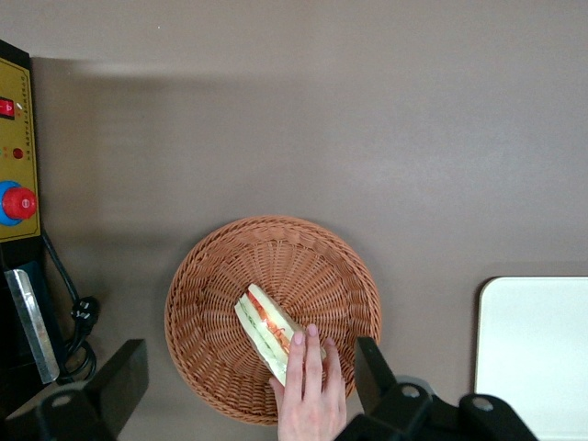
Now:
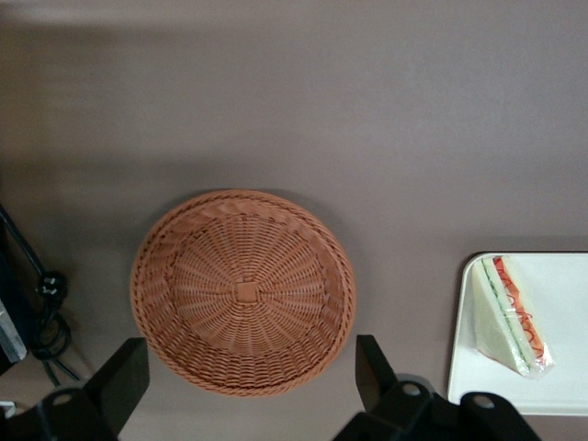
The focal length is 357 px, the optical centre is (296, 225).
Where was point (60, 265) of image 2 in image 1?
[93, 291]
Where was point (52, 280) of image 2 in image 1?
[86, 305]
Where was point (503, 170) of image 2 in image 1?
[508, 200]
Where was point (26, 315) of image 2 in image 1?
[57, 340]
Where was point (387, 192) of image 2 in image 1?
[405, 220]
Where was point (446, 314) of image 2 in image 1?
[465, 339]
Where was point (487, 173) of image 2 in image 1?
[495, 203]
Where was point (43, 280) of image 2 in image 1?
[78, 304]
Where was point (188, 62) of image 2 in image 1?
[230, 106]
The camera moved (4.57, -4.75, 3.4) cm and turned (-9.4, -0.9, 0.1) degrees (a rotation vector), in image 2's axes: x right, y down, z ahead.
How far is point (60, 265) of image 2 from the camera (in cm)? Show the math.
Same point in image 1: (93, 291)
Lens distortion: small
With the camera's turn undone = (93, 291) rotated by (9.4, 0.9, -0.1) degrees = (104, 232)
Disparity in x = 104 − 60 = 44 px
Pixels from centre = 104 − 296 = -192 px
Depth = (focal length × move right − pixels from centre × move ahead) ÷ disparity = (357 × 4.57 − (-192) × 3.4) ÷ 44 = (1631.49 − (-652.8)) ÷ 44 = 2284.29 ÷ 44 = 51.9 cm
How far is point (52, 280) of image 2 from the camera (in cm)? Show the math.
Same point in image 1: (86, 305)
Lens distortion: small
With the camera's turn undone = (86, 305) rotated by (9.4, 0.9, -0.1) degrees = (98, 245)
Disparity in x = 98 − 52 = 46 px
Pixels from centre = 98 − 296 = -198 px
Depth = (focal length × move right − pixels from centre × move ahead) ÷ disparity = (357 × 4.57 − (-198) × 3.4) ÷ 46 = (1631.49 − (-673.2)) ÷ 46 = 2304.69 ÷ 46 = 50.1 cm
